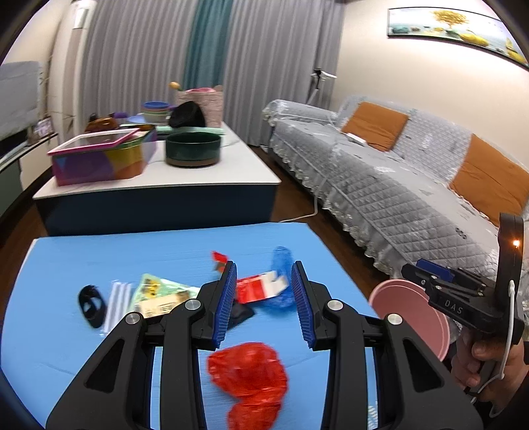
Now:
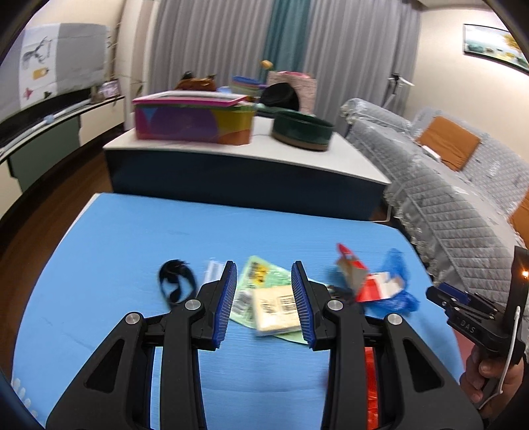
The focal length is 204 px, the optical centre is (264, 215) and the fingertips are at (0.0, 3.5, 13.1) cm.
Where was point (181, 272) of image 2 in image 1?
[94, 295]
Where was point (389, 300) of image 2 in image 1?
[275, 298]
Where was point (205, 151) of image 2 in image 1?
[103, 189]
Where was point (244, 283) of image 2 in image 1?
[138, 297]
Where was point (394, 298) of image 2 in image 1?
[280, 296]
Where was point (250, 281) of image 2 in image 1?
[143, 295]
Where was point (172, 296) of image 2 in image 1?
[87, 315]
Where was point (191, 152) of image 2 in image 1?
[93, 192]
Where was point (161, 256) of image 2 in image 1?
[81, 284]
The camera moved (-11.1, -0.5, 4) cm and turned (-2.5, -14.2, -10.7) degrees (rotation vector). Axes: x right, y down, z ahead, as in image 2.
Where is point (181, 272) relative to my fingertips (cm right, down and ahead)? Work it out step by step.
Match in image 1: (94, 295)
Lens distortion: too large to triangulate
Estimated depth ≈ 22.2 cm
Right of the camera ≈ -9.9 cm
Down from the camera ≈ 6.8 cm
From the fingertips = (right, down, depth) − fingertips = (-9.9, 6.8, 22.2) − (0.0, 3.5, 13.1) = (-9.9, 3.3, 9.1) cm
Between the fingers? no
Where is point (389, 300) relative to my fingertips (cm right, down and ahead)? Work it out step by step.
Match in image 1: (275, 298)
Lens distortion: too large to triangulate
Estimated depth ≈ 22.5 cm
Right of the camera ≈ 17.3 cm
Down from the camera ≈ 11.7 cm
From the fingertips = (right, down, depth) − fingertips = (17.3, 11.7, 22.5) − (0.0, 3.5, 13.1) = (17.3, 8.2, 9.4) cm
Between the fingers? no
